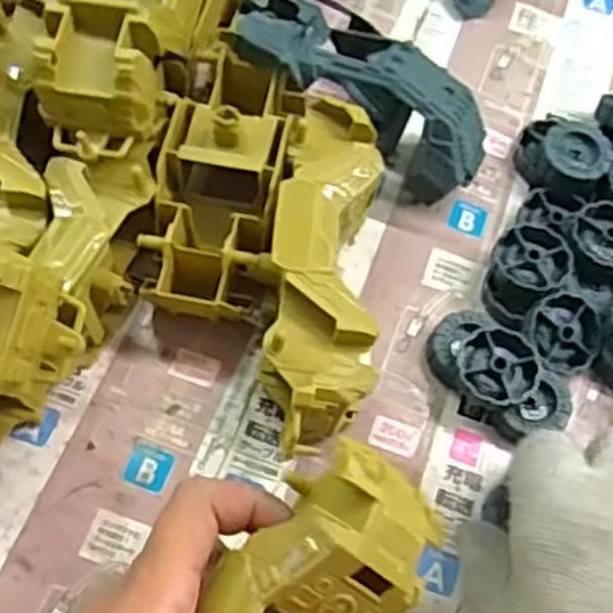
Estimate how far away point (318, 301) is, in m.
0.368
